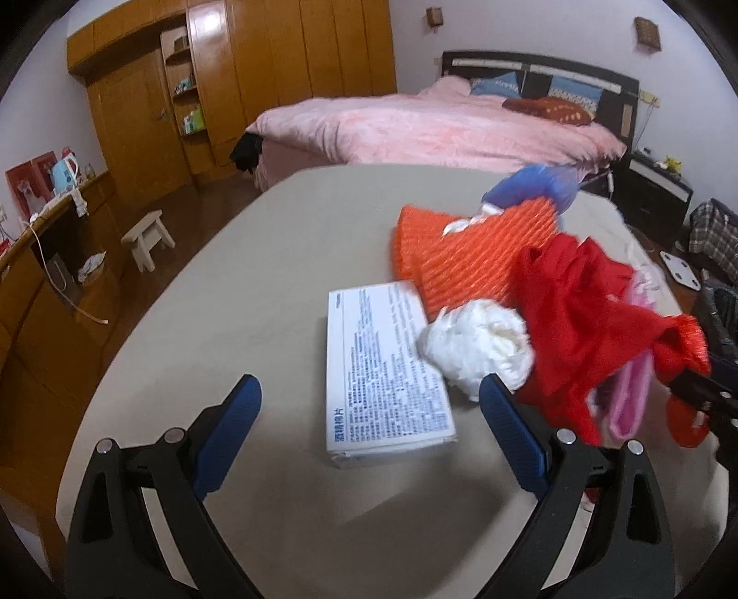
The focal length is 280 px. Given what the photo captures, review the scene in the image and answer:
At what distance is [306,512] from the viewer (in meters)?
0.108

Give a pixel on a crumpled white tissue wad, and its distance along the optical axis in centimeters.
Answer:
[478,348], 11.9 centimeters

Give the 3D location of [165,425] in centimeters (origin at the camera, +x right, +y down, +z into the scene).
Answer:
(-14.0, 8.4, 14.1)

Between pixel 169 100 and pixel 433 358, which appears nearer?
pixel 433 358

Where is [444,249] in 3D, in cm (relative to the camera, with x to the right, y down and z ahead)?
(4.0, -2.8, 14.7)

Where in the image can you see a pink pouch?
(630,396)

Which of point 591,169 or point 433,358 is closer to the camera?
point 433,358

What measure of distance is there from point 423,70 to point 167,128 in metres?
2.950

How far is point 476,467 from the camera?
0.117 meters

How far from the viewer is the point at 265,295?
0.748ft

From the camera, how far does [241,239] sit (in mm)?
306

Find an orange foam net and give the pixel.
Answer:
(466, 254)

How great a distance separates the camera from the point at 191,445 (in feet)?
0.203

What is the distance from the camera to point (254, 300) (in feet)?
0.736

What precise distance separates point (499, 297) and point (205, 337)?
21.6cm

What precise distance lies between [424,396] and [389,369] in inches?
0.84

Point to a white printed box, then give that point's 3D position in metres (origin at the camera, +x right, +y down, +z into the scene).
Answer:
[385, 364], at (0.007, 0.030, 0.133)

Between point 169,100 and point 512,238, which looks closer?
point 512,238

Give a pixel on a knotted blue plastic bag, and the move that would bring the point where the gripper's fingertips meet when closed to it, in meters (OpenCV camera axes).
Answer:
(531, 187), offset (0.120, -0.121, 0.045)

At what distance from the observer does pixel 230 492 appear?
0.113 meters

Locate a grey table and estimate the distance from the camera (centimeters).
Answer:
(258,258), 27.1 centimeters

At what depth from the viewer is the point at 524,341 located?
0.401ft

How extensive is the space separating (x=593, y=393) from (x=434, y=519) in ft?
0.312
